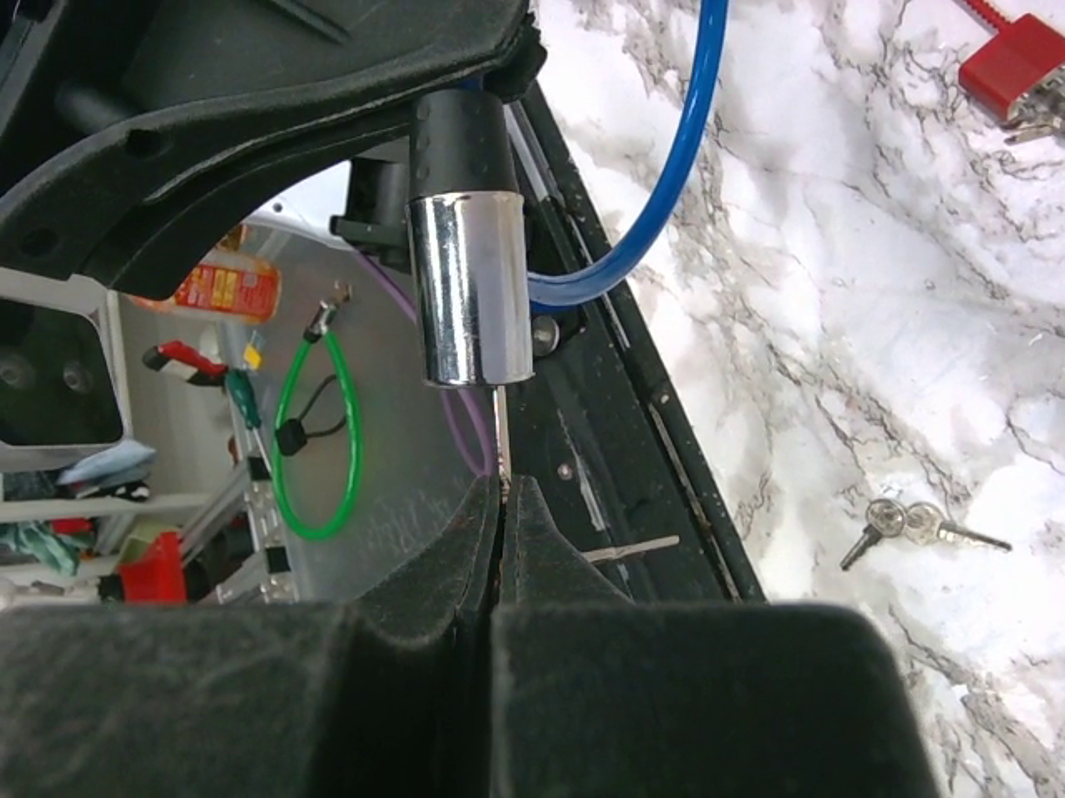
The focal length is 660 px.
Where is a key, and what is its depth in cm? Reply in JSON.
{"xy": [886, 516], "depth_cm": 32.6}
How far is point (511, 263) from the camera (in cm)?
13.5
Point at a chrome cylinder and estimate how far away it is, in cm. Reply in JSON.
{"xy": [468, 233], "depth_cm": 12.9}
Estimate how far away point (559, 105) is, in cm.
49.4
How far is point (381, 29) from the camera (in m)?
0.128
